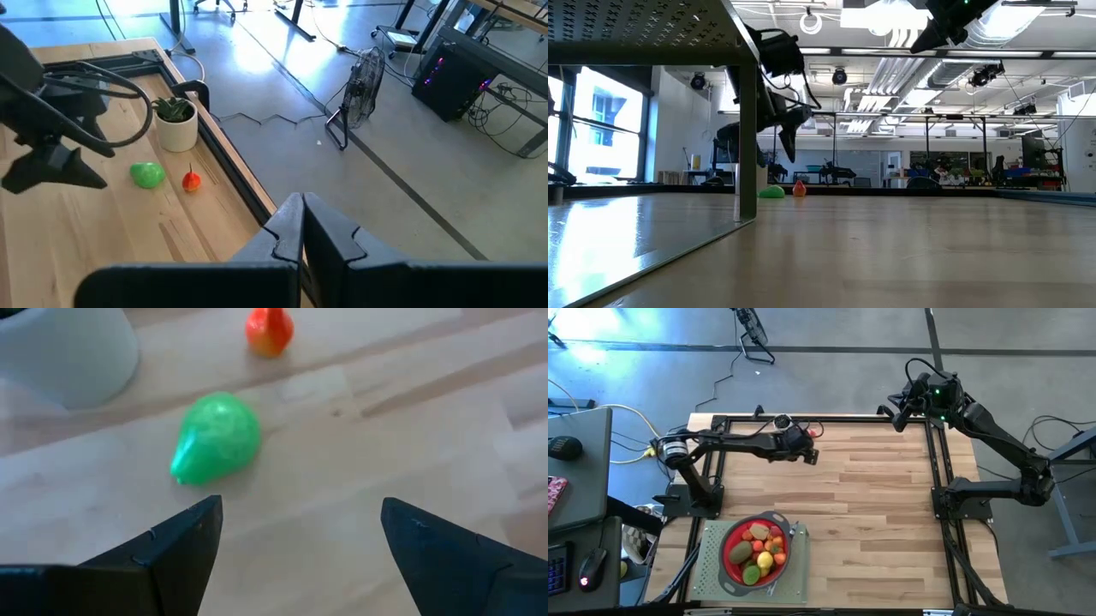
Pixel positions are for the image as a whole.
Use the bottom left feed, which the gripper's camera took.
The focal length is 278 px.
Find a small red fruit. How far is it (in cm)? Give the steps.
Location: (270, 331)
Edges: (245, 333), (293, 333)
Span in the image = 293 - 245 = 48 px
Actual span ≈ 3.0 cm
Depth = focal length · actual span / span in the image = 278 · 3.0 / 48 = 17.4 cm
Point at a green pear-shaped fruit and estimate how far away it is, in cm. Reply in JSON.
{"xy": [215, 439], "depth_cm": 15.9}
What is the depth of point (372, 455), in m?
0.188
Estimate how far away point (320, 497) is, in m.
0.179
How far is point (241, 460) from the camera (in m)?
0.168
